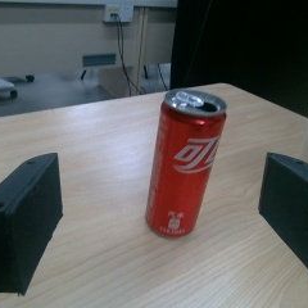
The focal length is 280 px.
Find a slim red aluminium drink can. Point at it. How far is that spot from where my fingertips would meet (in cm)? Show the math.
Where the fingertips would meet: at (156, 172), depth: about 11.4 cm
Slim red aluminium drink can: at (184, 169), depth: about 24.2 cm
Ahead = object depth - fingertip depth = 24.2 - 11.4 = 12.8 cm
Right of the fingertips: about 3.5 cm
Down from the fingertips: about 0.5 cm
Distance = sqrt(ahead^2 + right^2 + down^2) = sqrt(12.8^2 + 3.5^2 + 0.5^2) = 13.3 cm
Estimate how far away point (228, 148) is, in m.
0.465
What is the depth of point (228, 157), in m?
0.440
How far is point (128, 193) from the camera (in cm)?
35.0
